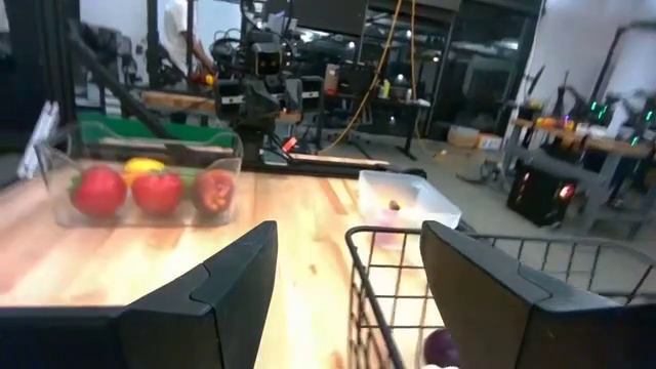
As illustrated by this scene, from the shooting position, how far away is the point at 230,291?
0.063 m

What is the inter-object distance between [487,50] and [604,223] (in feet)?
9.939

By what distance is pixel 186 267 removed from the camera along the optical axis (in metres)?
0.391

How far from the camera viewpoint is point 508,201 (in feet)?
10.888

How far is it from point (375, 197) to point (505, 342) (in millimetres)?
460

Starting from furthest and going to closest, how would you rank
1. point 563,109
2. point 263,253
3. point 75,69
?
point 563,109 → point 75,69 → point 263,253

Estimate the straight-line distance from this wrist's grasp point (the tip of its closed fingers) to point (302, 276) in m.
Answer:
0.316

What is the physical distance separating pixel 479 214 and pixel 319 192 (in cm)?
269.9

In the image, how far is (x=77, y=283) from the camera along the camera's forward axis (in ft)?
1.114

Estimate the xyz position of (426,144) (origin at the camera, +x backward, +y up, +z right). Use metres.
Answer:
(-5.376, 0.605, 1.631)

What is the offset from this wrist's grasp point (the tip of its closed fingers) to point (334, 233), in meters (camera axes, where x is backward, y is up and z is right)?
(-0.415, -0.062, 0.003)

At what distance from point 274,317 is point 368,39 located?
4.803m

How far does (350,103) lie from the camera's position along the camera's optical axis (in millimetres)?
4278

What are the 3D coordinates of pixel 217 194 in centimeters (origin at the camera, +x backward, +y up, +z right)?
(-47.7, -1.8, -15.4)

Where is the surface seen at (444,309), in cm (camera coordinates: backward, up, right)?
(-9.4, -3.6, 3.4)

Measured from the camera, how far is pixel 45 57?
0.596 metres

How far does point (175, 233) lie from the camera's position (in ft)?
1.507

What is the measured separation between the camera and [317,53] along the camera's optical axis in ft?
14.477

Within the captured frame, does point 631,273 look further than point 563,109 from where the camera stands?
No

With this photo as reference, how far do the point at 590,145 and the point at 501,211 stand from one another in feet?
2.930

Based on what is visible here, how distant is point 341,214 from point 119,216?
1.122ft

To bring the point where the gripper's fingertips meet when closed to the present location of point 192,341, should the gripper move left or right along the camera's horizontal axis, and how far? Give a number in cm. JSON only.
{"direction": "left", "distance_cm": 3.0}

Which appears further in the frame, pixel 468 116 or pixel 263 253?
pixel 468 116

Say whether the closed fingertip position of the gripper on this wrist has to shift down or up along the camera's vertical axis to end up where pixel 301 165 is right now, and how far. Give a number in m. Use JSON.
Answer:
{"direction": "up", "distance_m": 0.056}

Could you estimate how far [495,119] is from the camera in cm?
519.2

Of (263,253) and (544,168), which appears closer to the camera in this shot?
(263,253)

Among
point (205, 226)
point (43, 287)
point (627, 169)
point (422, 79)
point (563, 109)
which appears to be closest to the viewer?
point (43, 287)
